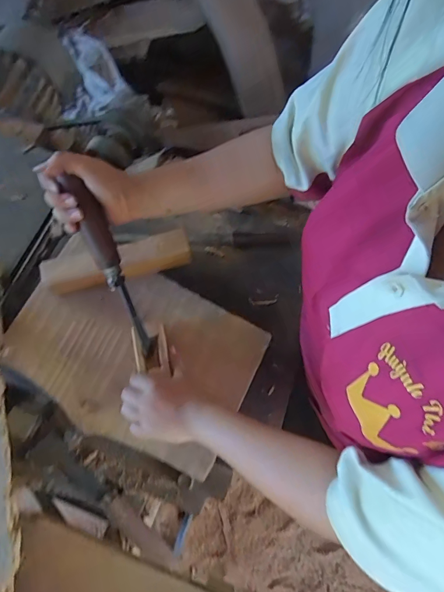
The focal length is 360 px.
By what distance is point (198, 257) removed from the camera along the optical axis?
0.619 metres

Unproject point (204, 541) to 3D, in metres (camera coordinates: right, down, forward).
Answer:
(-0.050, 0.716, 1.062)

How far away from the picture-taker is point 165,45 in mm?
1307

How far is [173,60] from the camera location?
1375 mm

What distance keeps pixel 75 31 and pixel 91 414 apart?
138.1 centimetres

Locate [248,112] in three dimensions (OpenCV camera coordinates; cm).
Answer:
(9.9, -68.4, 135.9)

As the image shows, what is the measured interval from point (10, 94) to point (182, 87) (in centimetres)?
67.1

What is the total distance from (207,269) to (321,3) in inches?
45.48

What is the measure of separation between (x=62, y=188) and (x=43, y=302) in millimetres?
235

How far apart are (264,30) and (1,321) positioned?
3.950ft

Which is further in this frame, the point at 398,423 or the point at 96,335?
the point at 96,335

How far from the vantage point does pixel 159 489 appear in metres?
0.577

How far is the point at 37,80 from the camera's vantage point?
1.094 meters

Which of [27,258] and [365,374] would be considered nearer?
[365,374]

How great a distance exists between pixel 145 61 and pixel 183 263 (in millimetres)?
1130

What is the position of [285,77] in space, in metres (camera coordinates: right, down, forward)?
(0.231, -0.796, 1.328)

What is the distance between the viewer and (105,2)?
4.094 feet

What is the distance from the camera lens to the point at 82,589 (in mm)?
420

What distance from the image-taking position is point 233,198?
431 millimetres

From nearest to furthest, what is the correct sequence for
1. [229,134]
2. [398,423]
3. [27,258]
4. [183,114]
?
[398,423] < [27,258] < [229,134] < [183,114]

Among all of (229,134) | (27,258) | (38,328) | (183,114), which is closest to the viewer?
(38,328)

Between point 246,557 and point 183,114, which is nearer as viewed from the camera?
point 246,557

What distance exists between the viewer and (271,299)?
1.940ft
